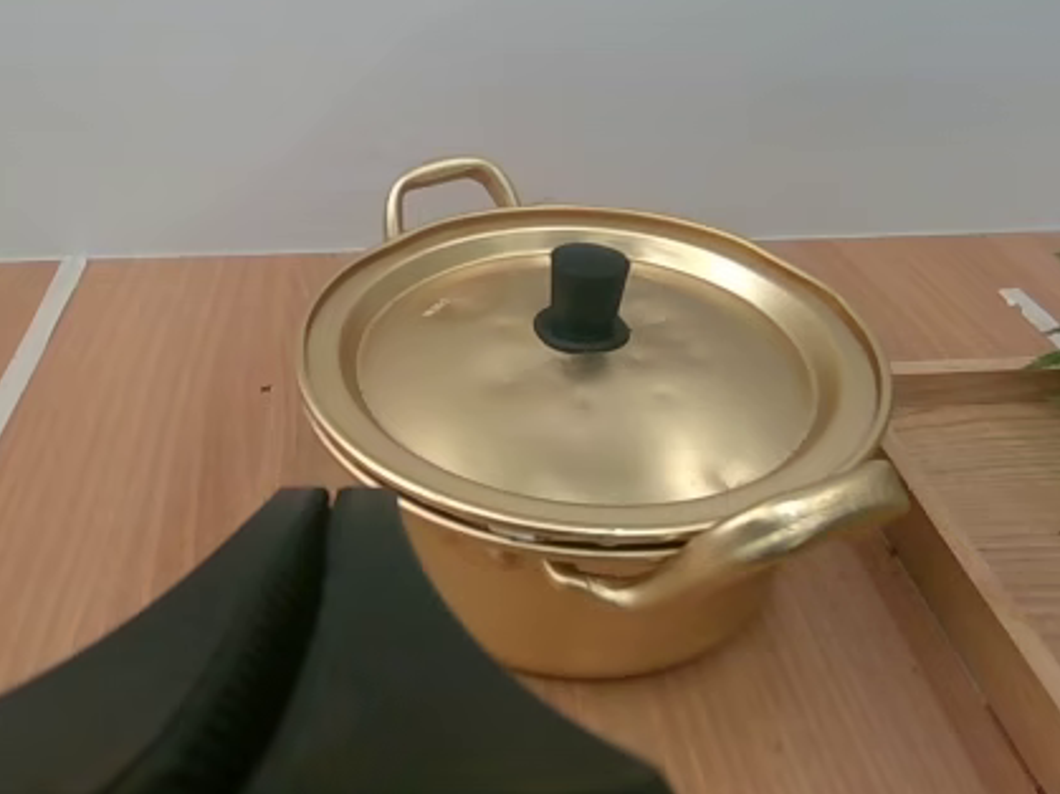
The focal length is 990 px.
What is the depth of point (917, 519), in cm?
30.4
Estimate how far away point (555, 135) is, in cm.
47.7
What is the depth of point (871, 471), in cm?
21.0
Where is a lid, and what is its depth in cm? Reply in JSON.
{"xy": [550, 370], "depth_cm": 27.7}
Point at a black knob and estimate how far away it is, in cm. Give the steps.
Position in the image: (583, 319)
Endpoints: (581, 244), (581, 352)
Span in pixels = 352 - 244 = 108 px
Physical span ≈ 3.2 cm
Distance from the camera = focal length × physical span / span in pixels = 990 × 3.2 / 108 = 29.3 cm
